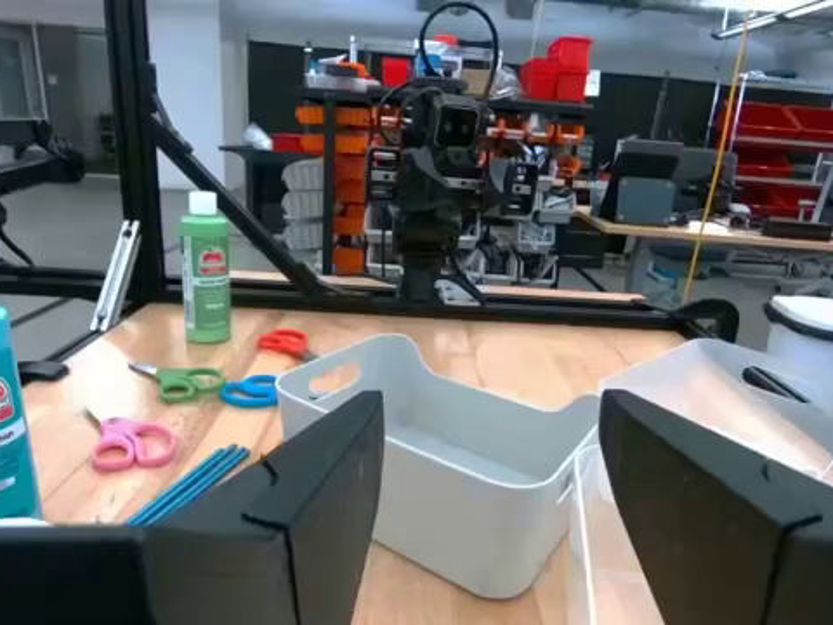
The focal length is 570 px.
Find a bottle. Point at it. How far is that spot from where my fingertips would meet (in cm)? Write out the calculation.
Where the fingertips would meet: at (491, 412), depth ≈ 10.9 cm
Bottle: at (203, 226), depth ≈ 58.6 cm
Forward = object depth − fingertip depth = 58.6 − 10.9 = 47.7 cm
Right of the fingertips ≈ -25.3 cm
Down from the fingertips ≈ -11.2 cm
Total distance = √(forward² + right² + down²) = √(47.7² + (-25.3)² + (-11.2)²) = 55.1 cm
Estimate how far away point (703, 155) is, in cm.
232.4
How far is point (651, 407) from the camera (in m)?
0.10
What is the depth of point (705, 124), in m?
4.06
